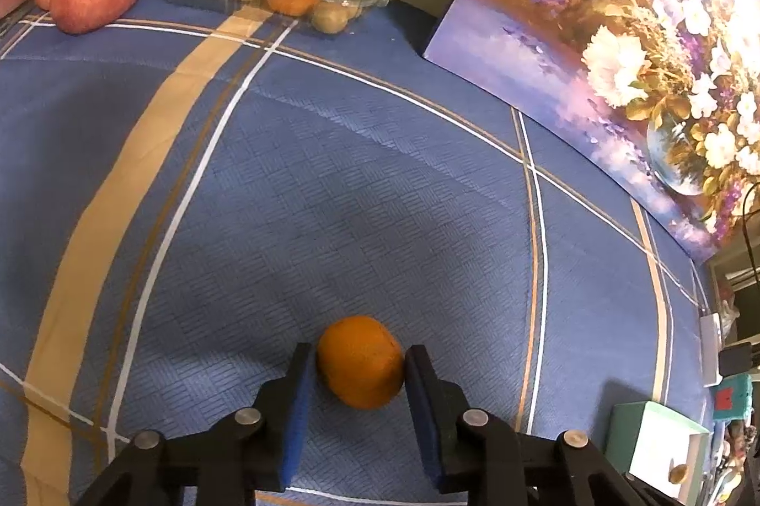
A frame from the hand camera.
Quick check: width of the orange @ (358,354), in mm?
It's about 33 millimeters across.
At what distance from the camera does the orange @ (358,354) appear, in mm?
109 millimeters from the camera.
